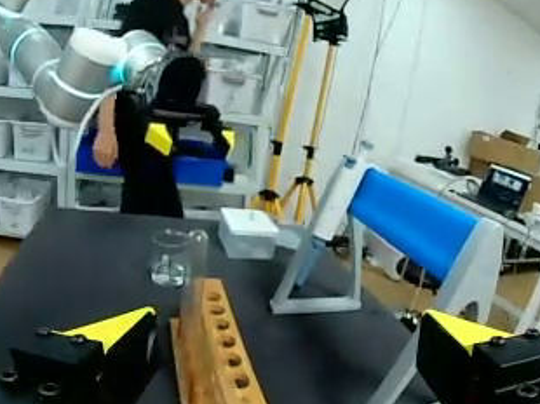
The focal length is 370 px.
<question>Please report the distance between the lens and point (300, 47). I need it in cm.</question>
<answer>roughly 189.2 centimetres</answer>
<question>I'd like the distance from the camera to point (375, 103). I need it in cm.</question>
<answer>roughly 280.8 centimetres</answer>
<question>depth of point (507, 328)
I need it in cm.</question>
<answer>roughly 195.8 centimetres</answer>
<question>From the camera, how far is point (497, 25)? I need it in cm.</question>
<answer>roughly 287.7 centimetres</answer>
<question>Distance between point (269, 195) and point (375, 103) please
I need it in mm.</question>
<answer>roughly 1356 millimetres</answer>
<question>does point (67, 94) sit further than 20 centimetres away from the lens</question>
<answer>yes</answer>
